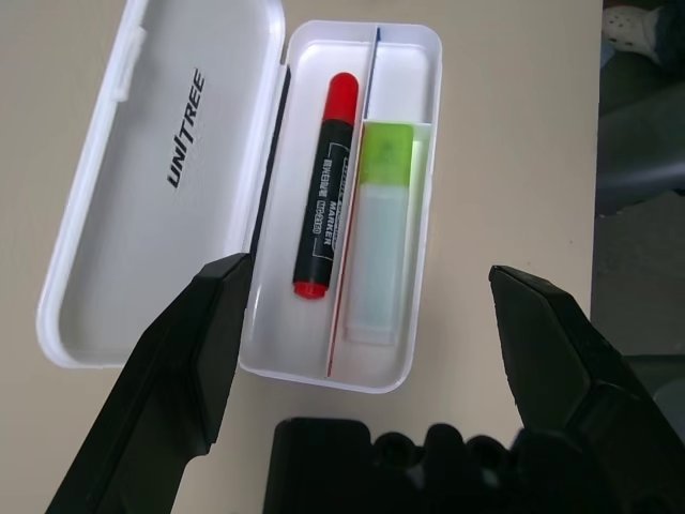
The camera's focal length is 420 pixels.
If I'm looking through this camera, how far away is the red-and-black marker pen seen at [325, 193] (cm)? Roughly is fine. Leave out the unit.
21
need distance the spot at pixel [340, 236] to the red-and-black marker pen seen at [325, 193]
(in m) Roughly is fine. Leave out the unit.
0.02
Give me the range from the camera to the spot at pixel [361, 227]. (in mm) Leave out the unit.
216
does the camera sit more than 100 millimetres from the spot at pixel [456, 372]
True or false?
True.
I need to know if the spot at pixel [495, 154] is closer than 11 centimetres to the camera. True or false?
False.
